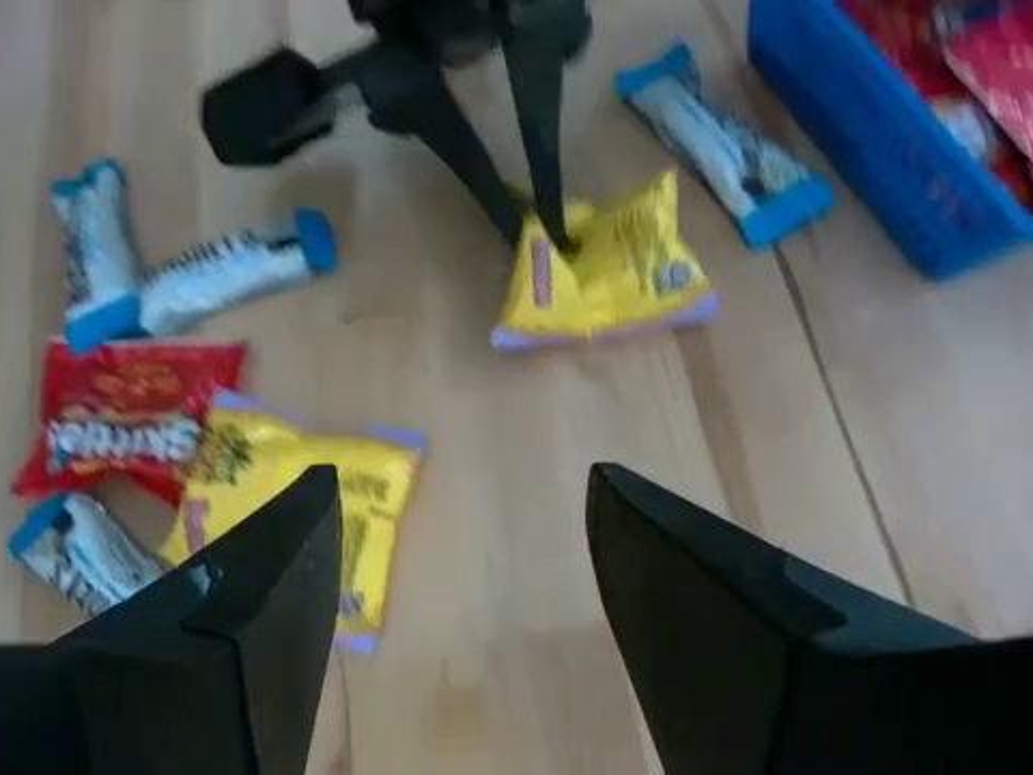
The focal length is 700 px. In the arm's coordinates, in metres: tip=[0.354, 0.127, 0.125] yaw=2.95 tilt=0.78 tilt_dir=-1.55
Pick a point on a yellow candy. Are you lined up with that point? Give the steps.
Yellow candy: pixel (631, 287)
Going straight down, the gripper lands at: (526, 592)
Gap right in the picture ≈ 0.042 m
Gap up in the picture ≈ 0.098 m
Picture right, in the arm's axes = (cos(yaw), sin(yaw)) = (cos(2.95), sin(2.95)) = (-0.982, 0.190)
Picture up, in the arm's axes = (-sin(yaw), cos(yaw)) = (-0.190, -0.982)
Move = gap right × picture right + gap up × picture up = 0.042 × (-0.982, 0.190) + 0.098 × (-0.190, -0.982) = (-0.060, -0.088) m
Target = tip + move = (0.354, 0.127) + (-0.060, -0.088) = (0.294, 0.039) m
Distance to move = √((-0.060)² + (-0.088)²) = 0.107 m
Lined up (within 0.02 m)? 0.107 ≥ 0.02, so no
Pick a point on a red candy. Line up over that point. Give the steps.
Red candy: pixel (125, 397)
Going straight down, the gripper lands at: (526, 592)
Gap right in the picture ≈ -0.143 m
Gap up in the picture ≈ 0.069 m
Picture right, in the arm's axes = (cos(yaw), sin(yaw)) = (cos(2.95), sin(2.95)) = (-0.982, 0.190)
Picture up, in the arm's axes = (-sin(yaw), cos(yaw)) = (-0.190, -0.982)
Move = gap right × picture right + gap up × picture up = -0.143 × (-0.982, 0.190) + 0.069 × (-0.190, -0.982) = (0.127, -0.095) m
Target = tip + move = (0.354, 0.127) + (0.127, -0.095) = (0.481, 0.032) m
Distance to move = √(0.127² + (-0.095)²) = 0.159 m
Lined up already (within 0.02 m)? 0.159 ≥ 0.02, so no
